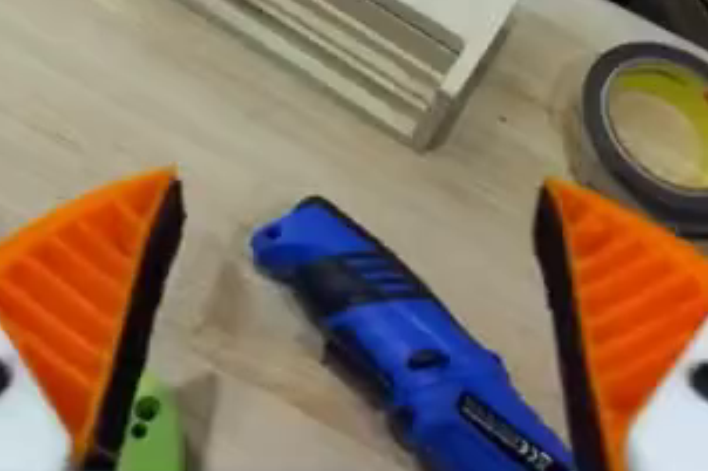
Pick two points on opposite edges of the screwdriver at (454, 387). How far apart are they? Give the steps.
True span ≈ 5.2 cm
Edge pixels: (397, 435), (495, 354)
Span in the image = √((495 - 397)² + (435 - 354)²) = 127 px
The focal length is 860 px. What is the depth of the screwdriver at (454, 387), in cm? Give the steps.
Distance from the camera = focal length · true span / span in the image = 860 · 5.2 / 127 = 35.2 cm
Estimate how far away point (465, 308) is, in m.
0.406
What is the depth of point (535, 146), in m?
0.461
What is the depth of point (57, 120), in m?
0.407
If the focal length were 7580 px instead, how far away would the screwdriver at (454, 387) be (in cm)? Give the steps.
Distance from the camera = focal length · true span / span in the image = 7580 · 5.2 / 127 = 310.4 cm
